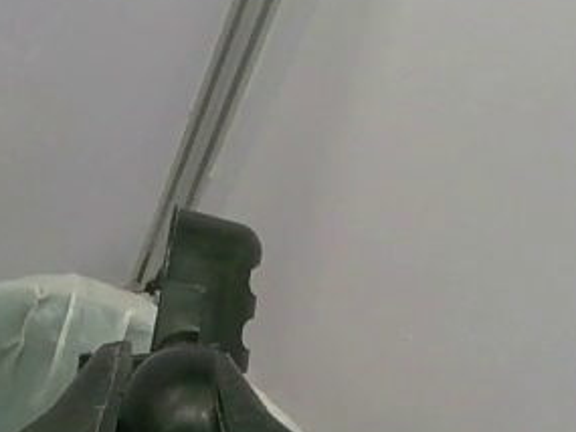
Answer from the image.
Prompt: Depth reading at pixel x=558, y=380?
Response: About 55.2 centimeters

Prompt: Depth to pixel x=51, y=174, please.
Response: About 73.8 centimeters

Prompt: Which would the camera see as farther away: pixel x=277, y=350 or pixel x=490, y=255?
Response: Pixel x=277, y=350

